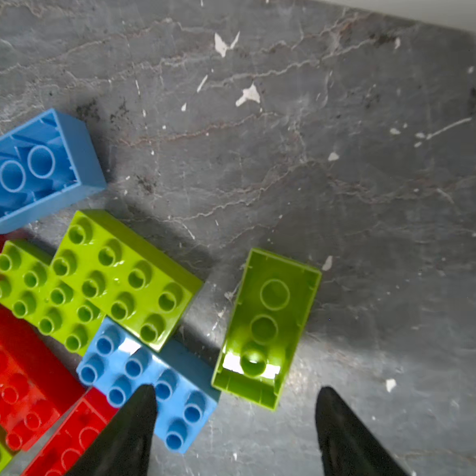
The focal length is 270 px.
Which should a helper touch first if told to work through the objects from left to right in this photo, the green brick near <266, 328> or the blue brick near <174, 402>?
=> the blue brick
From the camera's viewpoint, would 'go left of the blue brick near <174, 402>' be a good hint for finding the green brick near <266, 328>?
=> no
